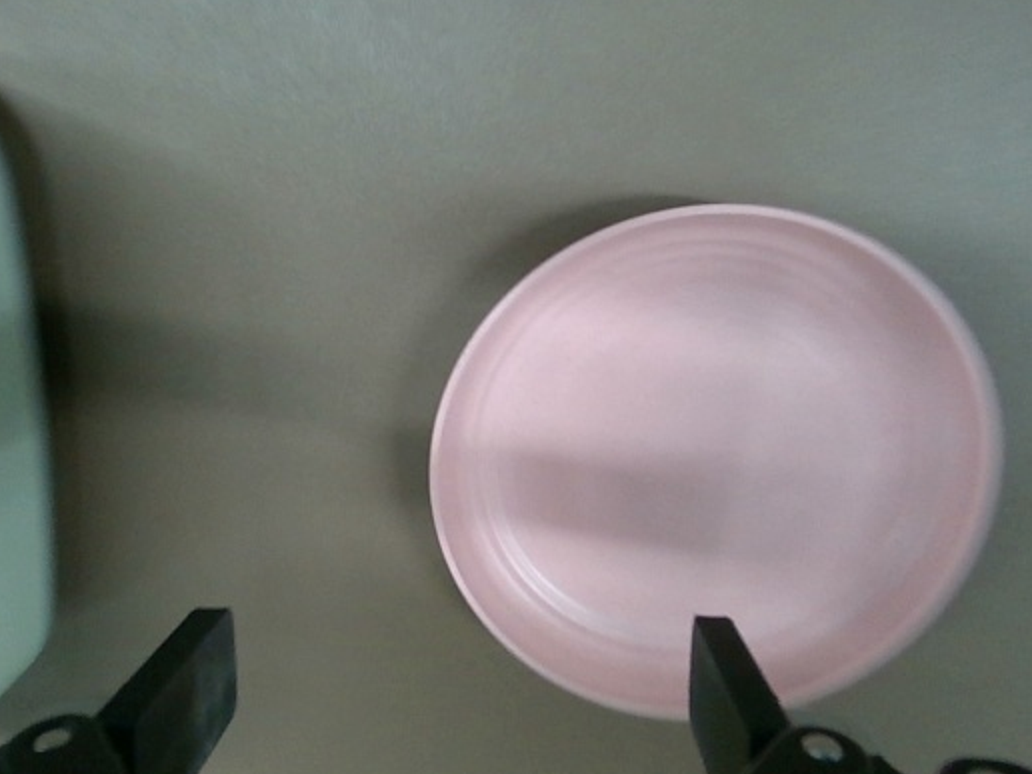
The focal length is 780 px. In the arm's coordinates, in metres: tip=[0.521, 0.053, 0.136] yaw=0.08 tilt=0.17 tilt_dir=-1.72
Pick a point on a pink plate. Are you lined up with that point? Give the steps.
Pink plate: at (721, 411)
Where the gripper would land: (498, 439)
Offset right in the picture ≈ 0.084 m
Offset up in the picture ≈ 0.010 m
Picture right, in the arm's axes = (cos(yaw), sin(yaw)) = (cos(0.08), sin(0.08)) = (0.997, 0.080)
Picture up, in the arm's axes = (-sin(yaw), cos(yaw)) = (-0.080, 0.997)
Move = offset right * picture right + offset up * picture up = 0.084 * (0.997, 0.080) + 0.010 * (-0.080, 0.997) = (0.083, 0.017) m
New position = tip + move = (0.521, 0.053) + (0.083, 0.017) = (0.604, 0.070) m
Distance to move = sqrt(0.083^2 + 0.017^2) = 0.085 m
Lined up (within 0.02 m)? 0.085 >= 0.02, so no
